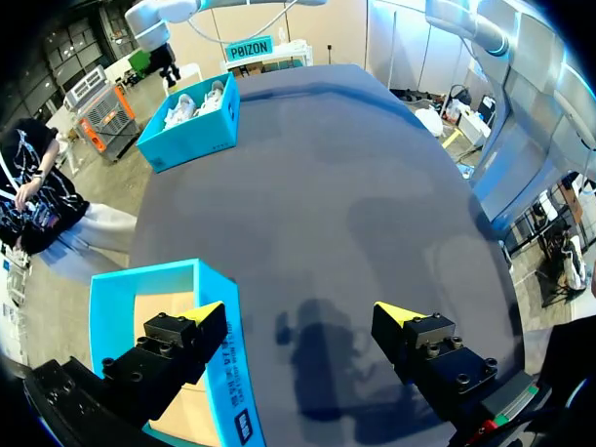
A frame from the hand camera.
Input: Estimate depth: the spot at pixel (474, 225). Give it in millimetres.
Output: 374mm from the camera.
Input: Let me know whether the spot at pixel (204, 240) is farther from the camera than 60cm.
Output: no
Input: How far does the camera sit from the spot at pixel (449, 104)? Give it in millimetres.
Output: Roughly 1696mm.
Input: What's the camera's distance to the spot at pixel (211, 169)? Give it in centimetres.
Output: That's 53.8cm.
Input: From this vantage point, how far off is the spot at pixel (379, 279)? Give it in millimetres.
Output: Maybe 351mm.
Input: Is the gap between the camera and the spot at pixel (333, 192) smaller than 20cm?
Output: no
